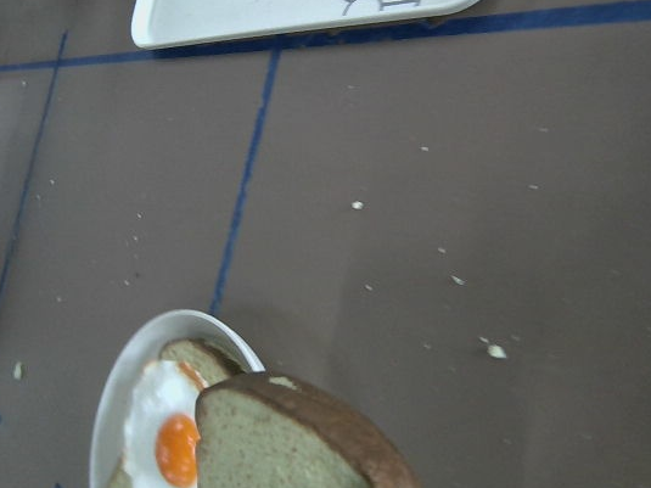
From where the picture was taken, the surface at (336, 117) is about 35.2 centimeters away.
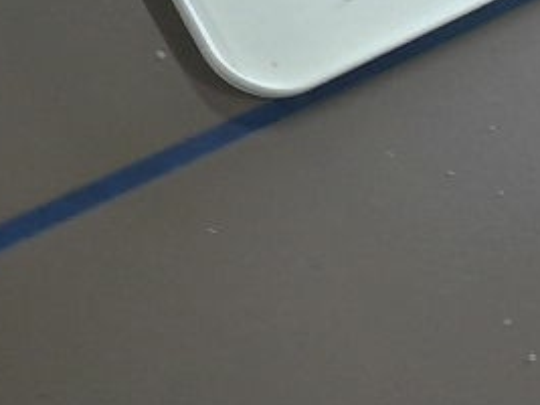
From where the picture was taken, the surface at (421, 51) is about 41.0 centimeters away.
